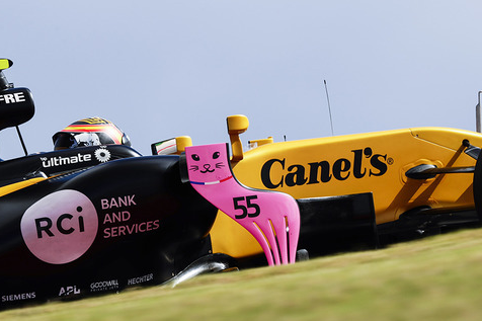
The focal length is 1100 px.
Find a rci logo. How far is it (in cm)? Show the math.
Position in the image: (60, 227)
Edge pixels: (28, 248), (92, 205)
Span in the image = sqrt((92 - 28)^2 + (248 - 205)^2) = 77 px
Real span ≈ 29.2 cm
Depth = focal length * real span / span in the image = 1100 * 29.2 / 77 = 417.1 cm
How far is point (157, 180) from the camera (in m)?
4.243
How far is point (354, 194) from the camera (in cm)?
454.0
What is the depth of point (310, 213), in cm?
448.3
